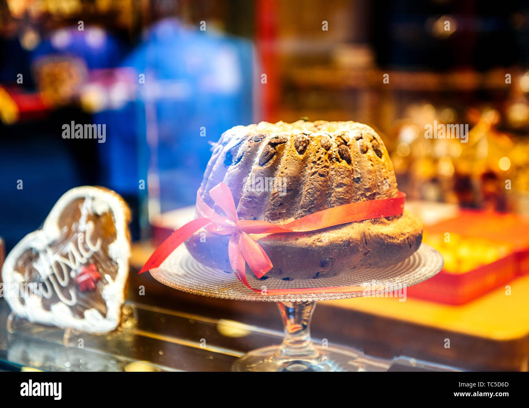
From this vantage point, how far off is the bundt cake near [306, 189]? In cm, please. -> 89.0
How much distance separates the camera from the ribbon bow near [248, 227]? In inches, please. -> 34.6
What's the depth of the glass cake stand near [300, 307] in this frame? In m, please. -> 0.954
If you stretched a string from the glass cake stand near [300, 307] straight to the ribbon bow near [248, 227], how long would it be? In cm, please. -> 12.6
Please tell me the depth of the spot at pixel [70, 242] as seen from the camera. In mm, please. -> 1011
